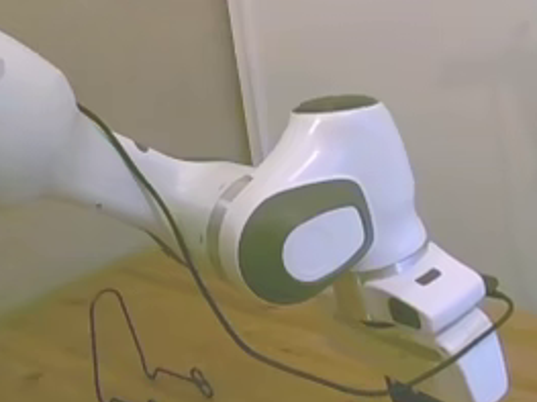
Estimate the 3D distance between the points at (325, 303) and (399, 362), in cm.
9.4
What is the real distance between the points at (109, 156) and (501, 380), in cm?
34.4
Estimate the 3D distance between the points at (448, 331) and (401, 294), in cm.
4.4
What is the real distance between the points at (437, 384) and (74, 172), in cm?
32.8
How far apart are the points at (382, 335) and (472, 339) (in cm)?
10.1
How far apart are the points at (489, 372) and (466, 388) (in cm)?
2.1
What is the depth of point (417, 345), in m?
0.647
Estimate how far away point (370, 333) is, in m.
0.694
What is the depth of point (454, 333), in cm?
60.1
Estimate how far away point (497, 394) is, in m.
0.613
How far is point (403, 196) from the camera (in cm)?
61.9
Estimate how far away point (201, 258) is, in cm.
61.3
